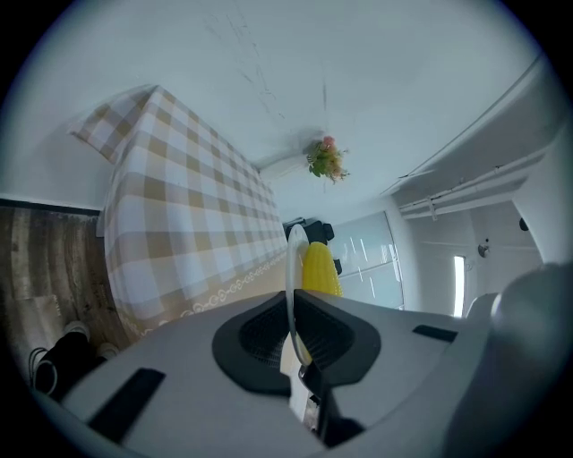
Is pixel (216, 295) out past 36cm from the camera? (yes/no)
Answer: No
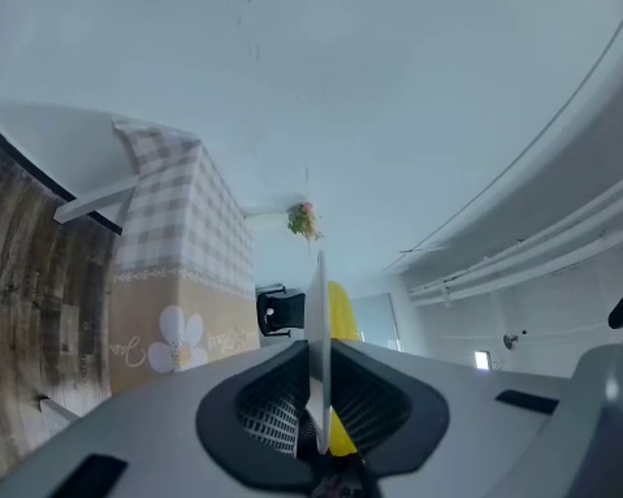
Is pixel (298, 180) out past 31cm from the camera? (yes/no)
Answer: Yes
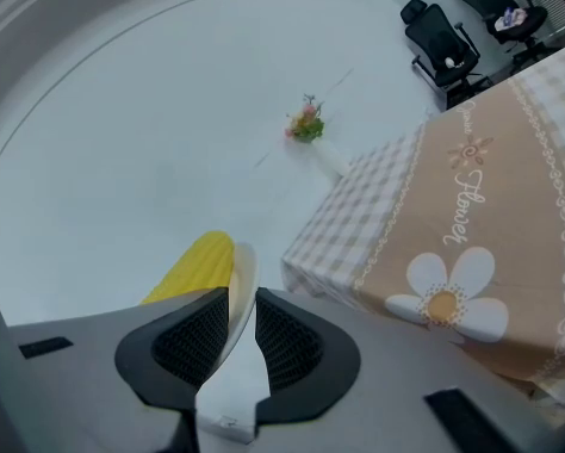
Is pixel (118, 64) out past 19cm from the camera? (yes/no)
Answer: Yes
